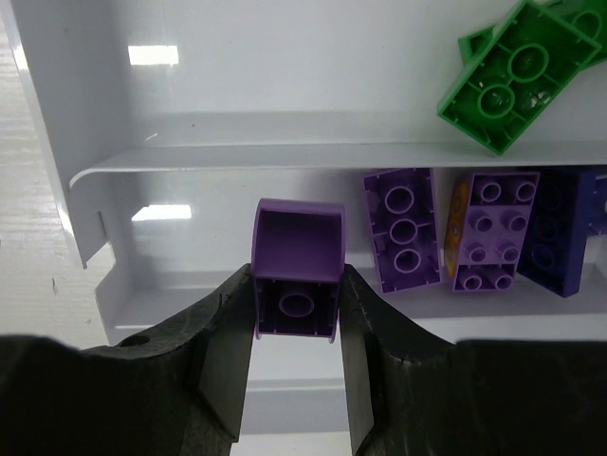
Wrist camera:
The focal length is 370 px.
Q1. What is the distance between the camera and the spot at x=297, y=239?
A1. 13.9cm.

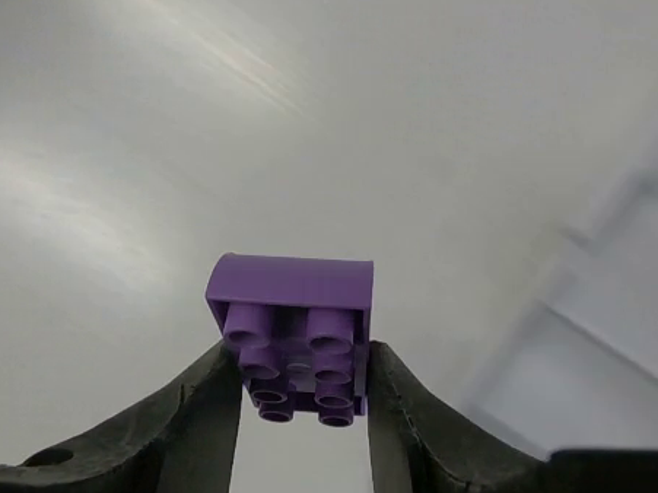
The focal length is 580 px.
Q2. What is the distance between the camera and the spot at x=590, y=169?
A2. 31.2cm.

